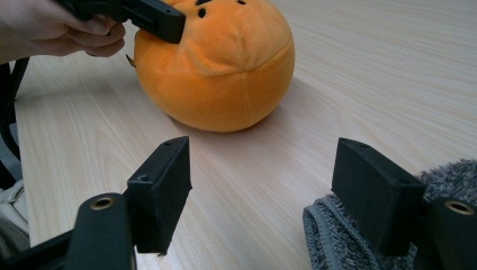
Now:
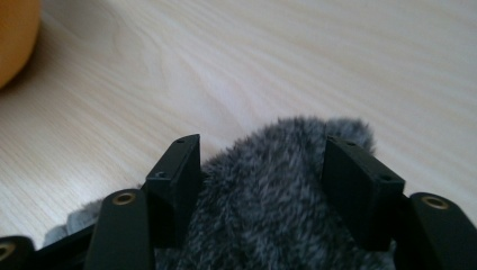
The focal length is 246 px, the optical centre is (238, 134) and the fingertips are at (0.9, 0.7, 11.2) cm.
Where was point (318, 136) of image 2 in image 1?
out of view
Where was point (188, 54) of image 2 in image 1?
[359, 116]
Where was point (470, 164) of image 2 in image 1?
out of view
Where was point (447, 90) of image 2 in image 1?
out of view
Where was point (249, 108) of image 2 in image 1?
[417, 154]
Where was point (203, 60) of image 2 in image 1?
[371, 120]
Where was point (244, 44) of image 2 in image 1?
[403, 111]
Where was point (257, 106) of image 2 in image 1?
[424, 153]
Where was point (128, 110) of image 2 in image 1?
[322, 148]
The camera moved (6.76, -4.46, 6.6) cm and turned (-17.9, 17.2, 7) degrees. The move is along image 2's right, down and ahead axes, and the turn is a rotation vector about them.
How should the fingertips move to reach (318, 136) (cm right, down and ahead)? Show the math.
Match in image 1: out of view, so can't triangulate
Depth ≈ 10.7 cm
Right of the camera = (x - centre x) · depth / focal length = (318 - 238) · 10.7 / 246 = 3.5 cm
Down from the camera = (y - centre y) · depth / focal length = (136 - 134) · 10.7 / 246 = 0.1 cm
From the fingertips = (right, down, depth) - fingertips = (3.5, 0.1, 10.7) - (0.9, 0.7, 11.2) = (2.6, -0.6, -0.5) cm
If I closed now, would that point be between the fingertips? maybe
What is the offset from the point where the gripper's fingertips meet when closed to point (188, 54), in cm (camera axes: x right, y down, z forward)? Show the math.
Match in image 1: (359, 116)
Lens distortion: small
Without the rotation = (359, 116) rotated by (17.9, -17.2, -7) degrees = (275, 29)
Disparity in x = 275 - 188 = 87 px
Pixels from centre = 275 - 238 = 37 px
Depth = (focal length · move right - pixels from centre · move ahead) / disparity = (246 · 6.76 - 37 · 6.6) / 87 = (1662.96 - 244.2) / 87 = 1418.76 / 87 = 16.3 cm
Right of the camera = (x - centre x) · depth / focal length = (188 - 238) · 16.3 / 246 = -3.3 cm
Down from the camera = (y - centre y) · depth / focal length = (54 - 134) · 16.3 / 246 = -5.3 cm
From the fingertips = (right, down, depth) - fingertips = (-3.3, -5.3, 16.3) - (0.9, 0.7, 11.2) = (-4.2, -6.0, 5.1) cm
If I closed now, would that point be between the fingertips? no
